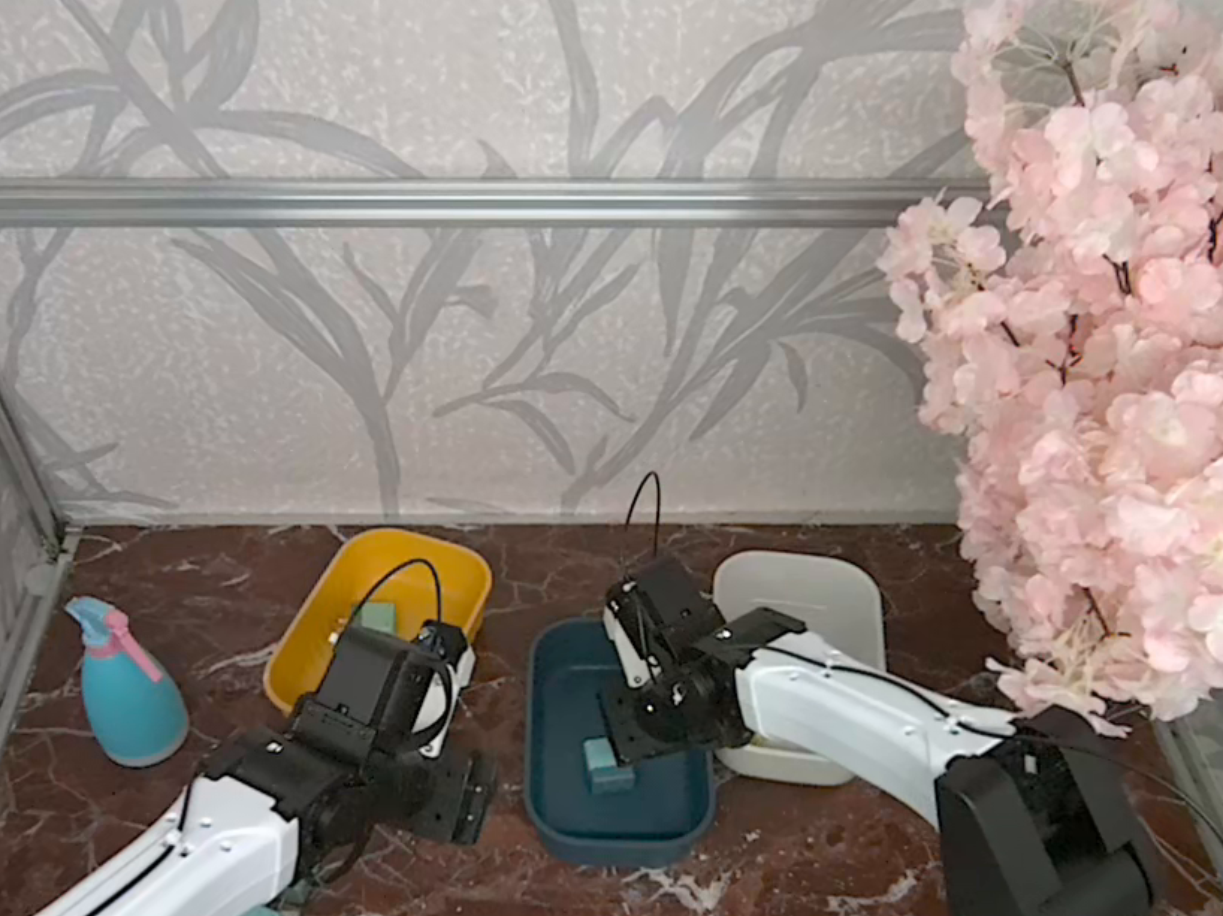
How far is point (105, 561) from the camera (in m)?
1.21
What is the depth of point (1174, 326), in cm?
64.1
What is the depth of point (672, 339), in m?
1.10
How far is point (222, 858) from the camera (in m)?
0.54
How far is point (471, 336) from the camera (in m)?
1.10
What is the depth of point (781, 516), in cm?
126.6
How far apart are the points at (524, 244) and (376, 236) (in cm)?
13.6
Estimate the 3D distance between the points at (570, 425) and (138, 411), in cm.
45.7
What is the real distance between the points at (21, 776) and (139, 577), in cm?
25.3
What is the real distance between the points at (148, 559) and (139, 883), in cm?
75.3
